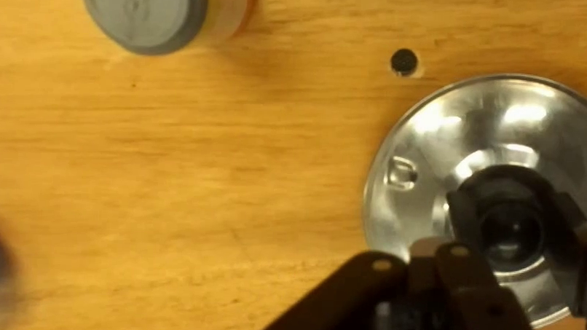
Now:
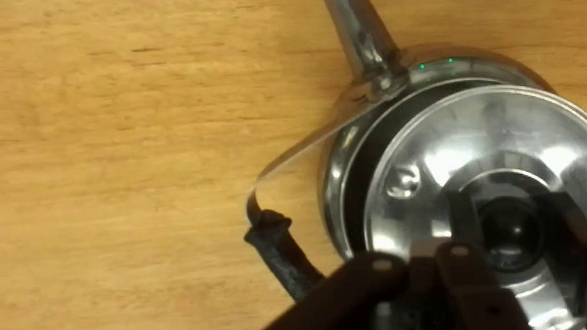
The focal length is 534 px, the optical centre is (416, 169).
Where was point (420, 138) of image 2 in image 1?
moved
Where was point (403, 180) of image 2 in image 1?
moved
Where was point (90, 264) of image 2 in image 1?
out of view
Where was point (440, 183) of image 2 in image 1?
moved
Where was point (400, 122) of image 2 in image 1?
moved
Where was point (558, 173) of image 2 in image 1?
moved
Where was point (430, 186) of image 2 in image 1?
moved
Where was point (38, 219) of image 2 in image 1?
out of view
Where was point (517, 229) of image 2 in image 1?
moved
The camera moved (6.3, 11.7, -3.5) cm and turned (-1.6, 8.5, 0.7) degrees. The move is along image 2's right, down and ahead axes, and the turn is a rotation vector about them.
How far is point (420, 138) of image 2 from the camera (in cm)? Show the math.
Same point in image 1: it moved, so can't triangulate
Estimated depth: about 16.8 cm
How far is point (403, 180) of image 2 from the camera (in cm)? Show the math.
Same point in image 1: it moved, so can't triangulate
Estimated depth: about 17.0 cm
